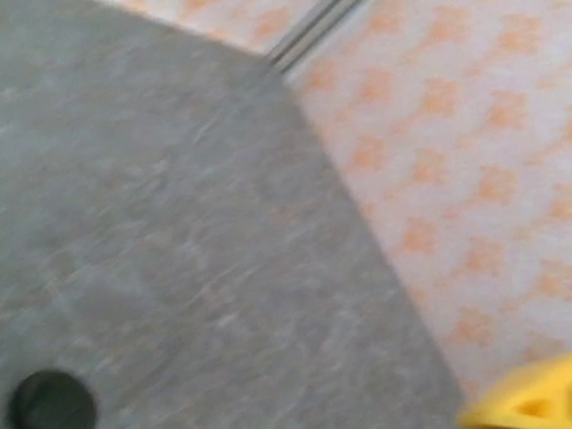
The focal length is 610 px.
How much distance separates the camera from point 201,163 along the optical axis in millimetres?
614

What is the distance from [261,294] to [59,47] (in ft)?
0.932

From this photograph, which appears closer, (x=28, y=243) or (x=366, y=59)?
(x=28, y=243)

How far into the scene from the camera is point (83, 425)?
1.111ft

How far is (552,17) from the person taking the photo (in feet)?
2.453

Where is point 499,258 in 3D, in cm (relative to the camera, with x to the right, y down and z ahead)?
(27.6, 5.7, 78.0)

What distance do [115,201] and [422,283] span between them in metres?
0.484

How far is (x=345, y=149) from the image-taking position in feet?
2.971

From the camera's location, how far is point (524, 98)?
2.511 ft

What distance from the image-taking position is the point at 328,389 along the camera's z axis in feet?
1.808

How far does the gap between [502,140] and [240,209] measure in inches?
14.60

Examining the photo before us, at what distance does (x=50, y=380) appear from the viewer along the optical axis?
341mm

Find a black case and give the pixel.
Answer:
(53, 411)

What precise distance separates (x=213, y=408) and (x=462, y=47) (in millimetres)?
587

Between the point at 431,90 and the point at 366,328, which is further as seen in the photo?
the point at 431,90

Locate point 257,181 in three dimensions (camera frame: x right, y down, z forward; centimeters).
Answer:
(-3.1, -3.5, 67.6)

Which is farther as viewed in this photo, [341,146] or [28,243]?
[341,146]

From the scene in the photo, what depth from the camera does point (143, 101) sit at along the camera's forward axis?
0.605 m
